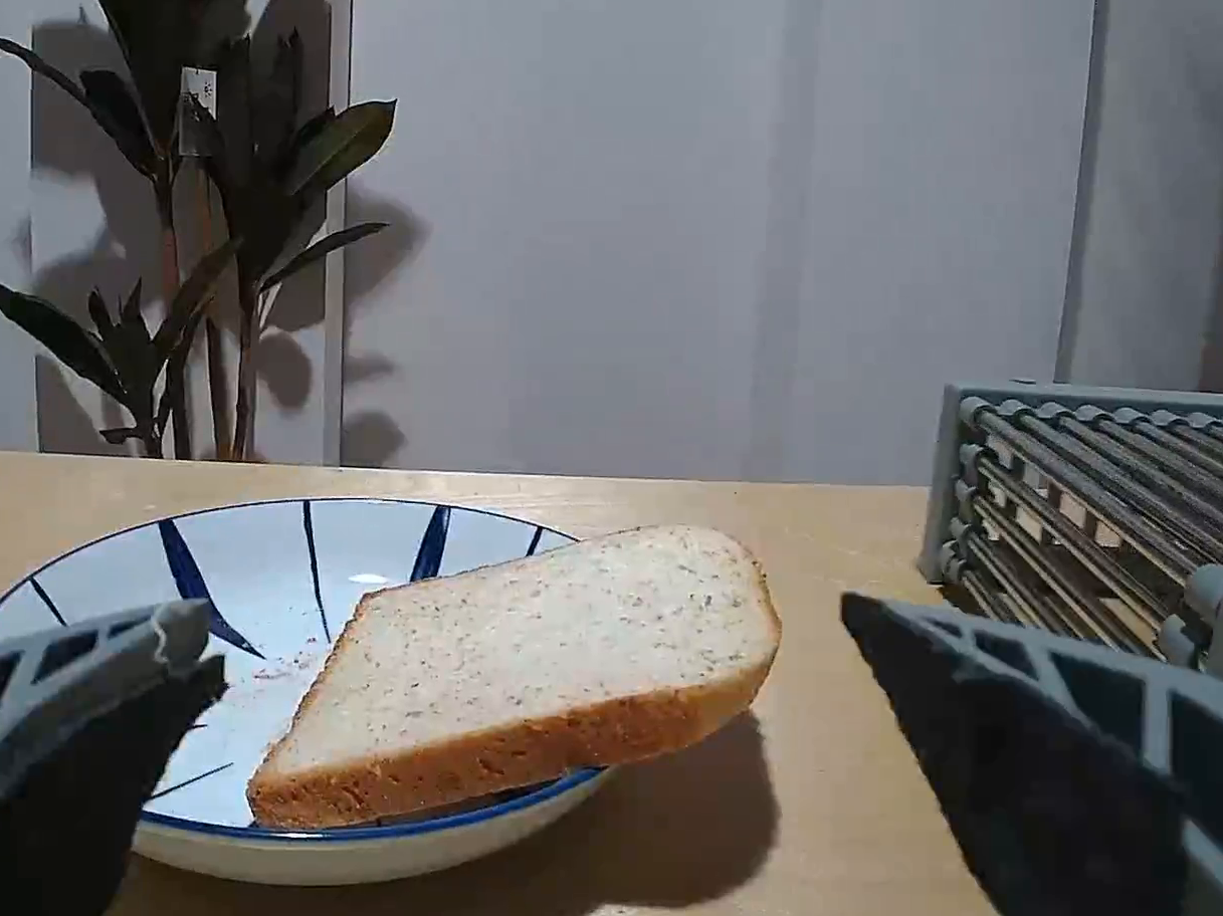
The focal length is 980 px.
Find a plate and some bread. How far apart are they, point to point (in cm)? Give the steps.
Plate: at (282, 571), depth ~ 35.8 cm
Bread: at (505, 676), depth ~ 24.9 cm
Offset across the image ~ 8.8 cm
Depth offset = 35.8 - 24.9 = 10.9 cm
Total distance = sqrt(offset across the image**2 + depth offset**2) = sqrt(8.8**2 + 10.9**2) = 14.0 cm
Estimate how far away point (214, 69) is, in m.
1.41
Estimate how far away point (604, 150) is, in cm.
177.8
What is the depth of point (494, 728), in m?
0.22
